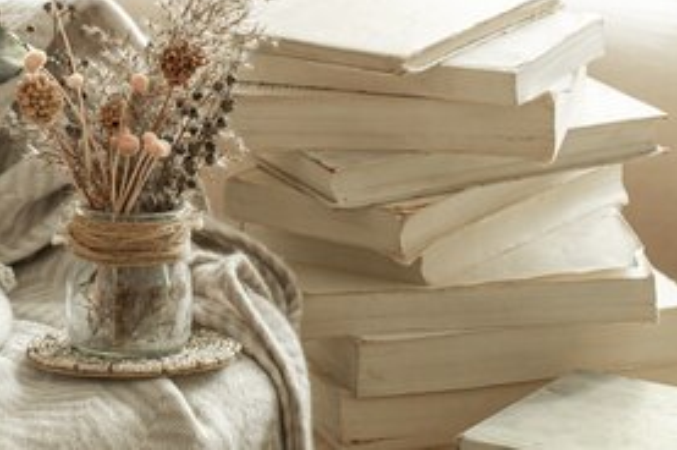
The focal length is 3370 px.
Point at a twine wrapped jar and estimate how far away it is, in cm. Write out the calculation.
Pixel: (130, 282)
Opposite edges: (125, 358), (133, 213)
Size in the image = √((133 − 125)² + (358 − 213)²) = 145 px
Actual size ≈ 8.7 cm
Distance = focal length × actual size / size in the image = 3370 × 8.7 / 145 = 202.2 cm
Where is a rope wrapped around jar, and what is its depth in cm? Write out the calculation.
Pixel: (130, 236)
Opposite edges: (67, 238), (191, 236)
Size in the image = √((191 − 67)² + (238 − 236)²) = 124 px
Actual size ≈ 7.5 cm
Distance = focal length × actual size / size in the image = 3370 × 7.5 / 124 = 203.8 cm
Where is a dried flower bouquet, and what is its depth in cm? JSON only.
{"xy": [140, 140], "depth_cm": 199.9}
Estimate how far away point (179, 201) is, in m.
2.040
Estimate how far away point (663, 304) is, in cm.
229.1
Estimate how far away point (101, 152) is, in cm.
202.1
